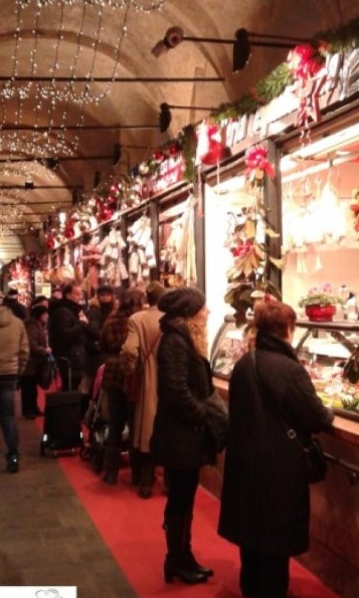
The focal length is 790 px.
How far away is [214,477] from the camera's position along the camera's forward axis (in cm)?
633

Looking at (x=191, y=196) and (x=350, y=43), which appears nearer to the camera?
(x=350, y=43)

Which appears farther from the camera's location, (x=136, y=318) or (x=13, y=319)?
(x=13, y=319)

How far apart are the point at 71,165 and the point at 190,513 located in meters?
16.1

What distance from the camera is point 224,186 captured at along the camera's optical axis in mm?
7206

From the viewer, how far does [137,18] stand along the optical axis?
10853 mm

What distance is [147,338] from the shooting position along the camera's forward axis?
6097 mm

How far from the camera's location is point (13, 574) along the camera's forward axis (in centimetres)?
458

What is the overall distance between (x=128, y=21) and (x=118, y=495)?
7189 mm

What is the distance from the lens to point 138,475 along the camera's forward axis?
6.62m

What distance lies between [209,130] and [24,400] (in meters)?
5.26

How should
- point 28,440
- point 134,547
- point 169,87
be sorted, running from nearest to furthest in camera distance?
point 134,547, point 28,440, point 169,87

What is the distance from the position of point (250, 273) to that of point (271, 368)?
2.01 metres

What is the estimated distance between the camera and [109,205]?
12.3m

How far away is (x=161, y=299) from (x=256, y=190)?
1.66 metres

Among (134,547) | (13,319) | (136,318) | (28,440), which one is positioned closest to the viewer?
(134,547)

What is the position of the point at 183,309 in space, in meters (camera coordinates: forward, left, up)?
(4.39, -0.02, -0.06)

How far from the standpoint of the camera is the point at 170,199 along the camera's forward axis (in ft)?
29.9

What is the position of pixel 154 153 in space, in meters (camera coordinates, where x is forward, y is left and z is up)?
(9.20, 0.29, 1.70)

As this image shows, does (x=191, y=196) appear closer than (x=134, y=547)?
No

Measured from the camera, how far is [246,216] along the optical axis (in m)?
5.87

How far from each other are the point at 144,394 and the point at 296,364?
2.36 metres

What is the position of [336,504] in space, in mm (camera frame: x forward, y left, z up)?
(4380, -872, -1141)
